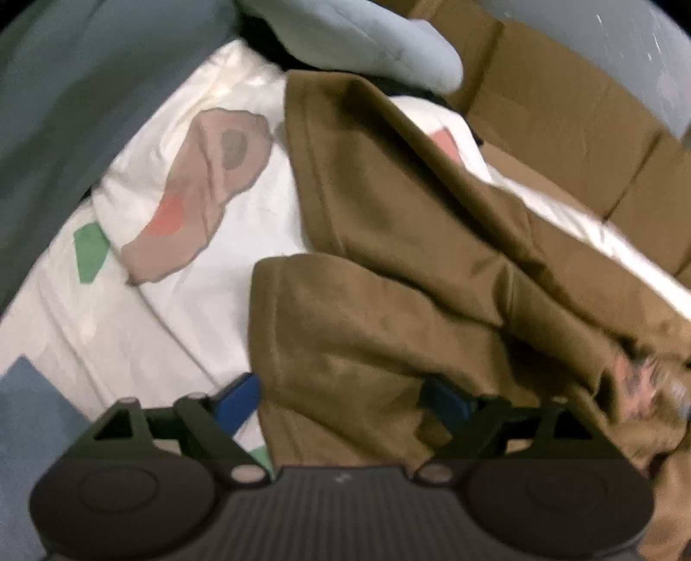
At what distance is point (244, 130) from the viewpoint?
203 mm

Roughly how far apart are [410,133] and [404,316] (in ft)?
0.383

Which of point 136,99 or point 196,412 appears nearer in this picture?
point 196,412

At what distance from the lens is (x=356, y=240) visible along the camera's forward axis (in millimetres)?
187

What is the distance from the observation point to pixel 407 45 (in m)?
0.219

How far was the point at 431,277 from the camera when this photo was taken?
179 millimetres

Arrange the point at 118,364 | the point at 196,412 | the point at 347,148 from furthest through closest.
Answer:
the point at 347,148, the point at 118,364, the point at 196,412

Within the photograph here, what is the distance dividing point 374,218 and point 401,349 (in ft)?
0.263

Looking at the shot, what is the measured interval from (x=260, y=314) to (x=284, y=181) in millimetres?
95

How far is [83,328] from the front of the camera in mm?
150

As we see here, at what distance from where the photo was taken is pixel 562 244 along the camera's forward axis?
0.885 ft

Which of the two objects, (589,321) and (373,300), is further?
(589,321)

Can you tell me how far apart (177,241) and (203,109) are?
112mm

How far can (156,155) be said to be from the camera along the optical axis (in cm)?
18.8

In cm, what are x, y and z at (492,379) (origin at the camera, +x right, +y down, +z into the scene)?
(8.7, 5.0, 17.3)

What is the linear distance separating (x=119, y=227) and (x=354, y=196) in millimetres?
166

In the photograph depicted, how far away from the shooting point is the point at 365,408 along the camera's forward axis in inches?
5.81

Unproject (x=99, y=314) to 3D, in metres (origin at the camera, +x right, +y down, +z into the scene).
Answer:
(-0.156, 0.012, 0.158)

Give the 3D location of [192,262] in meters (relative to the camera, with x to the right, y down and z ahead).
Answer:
(-0.097, -0.021, 0.185)

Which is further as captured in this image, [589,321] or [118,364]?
[589,321]

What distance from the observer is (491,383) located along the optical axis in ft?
0.563

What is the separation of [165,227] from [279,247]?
8.2 centimetres

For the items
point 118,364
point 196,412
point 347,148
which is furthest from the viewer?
point 347,148
